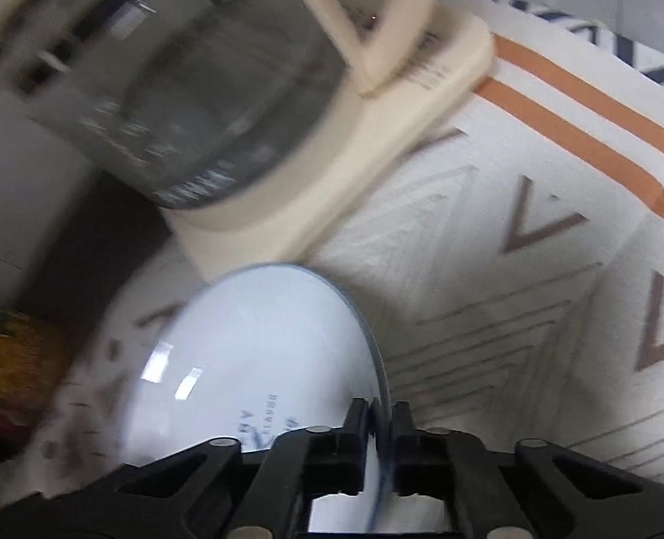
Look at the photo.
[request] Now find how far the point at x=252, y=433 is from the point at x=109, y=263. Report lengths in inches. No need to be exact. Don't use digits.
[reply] Nine inches.
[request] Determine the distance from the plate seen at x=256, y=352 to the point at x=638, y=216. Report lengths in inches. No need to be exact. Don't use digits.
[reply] Seven inches.
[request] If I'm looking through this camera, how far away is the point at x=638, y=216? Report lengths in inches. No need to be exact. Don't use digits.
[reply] Seven inches.
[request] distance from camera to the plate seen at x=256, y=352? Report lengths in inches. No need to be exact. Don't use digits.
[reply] Eight inches.
